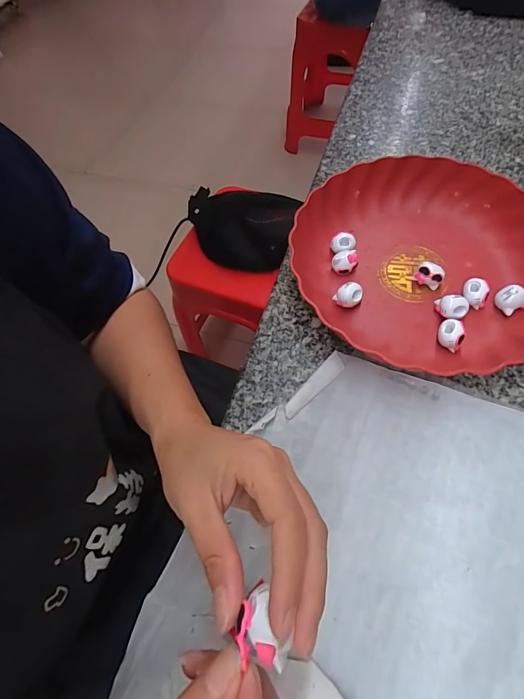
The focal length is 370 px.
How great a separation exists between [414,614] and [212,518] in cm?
15.8

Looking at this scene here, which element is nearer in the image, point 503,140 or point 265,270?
point 503,140

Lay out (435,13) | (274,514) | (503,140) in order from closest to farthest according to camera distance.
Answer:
(274,514), (503,140), (435,13)

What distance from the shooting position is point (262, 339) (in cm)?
35.0

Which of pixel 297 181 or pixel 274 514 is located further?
pixel 297 181

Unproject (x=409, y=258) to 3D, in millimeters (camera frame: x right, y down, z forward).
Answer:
(155, -98, 364)

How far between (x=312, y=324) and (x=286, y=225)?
1.239 feet

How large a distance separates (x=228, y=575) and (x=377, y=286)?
0.890 feet

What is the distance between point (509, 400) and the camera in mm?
300

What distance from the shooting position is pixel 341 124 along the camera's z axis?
0.475 m

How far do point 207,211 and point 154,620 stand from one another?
66.4 centimetres

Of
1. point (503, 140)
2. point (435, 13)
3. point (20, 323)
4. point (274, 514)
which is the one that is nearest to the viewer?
point (274, 514)

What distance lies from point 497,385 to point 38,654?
1.207 feet

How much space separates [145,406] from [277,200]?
1.651 feet

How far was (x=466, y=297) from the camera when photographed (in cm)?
32.2

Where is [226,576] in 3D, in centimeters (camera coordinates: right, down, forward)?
(-1.4, 9.7, 18.2)

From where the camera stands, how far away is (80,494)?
0.255 meters

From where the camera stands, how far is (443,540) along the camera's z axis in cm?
26.6

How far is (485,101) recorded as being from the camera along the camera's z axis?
18.33 inches

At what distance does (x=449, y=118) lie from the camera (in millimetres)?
461

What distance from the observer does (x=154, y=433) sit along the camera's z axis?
246 millimetres

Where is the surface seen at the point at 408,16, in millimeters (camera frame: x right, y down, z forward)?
(286, -648, 607)

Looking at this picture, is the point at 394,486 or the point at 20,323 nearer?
the point at 20,323
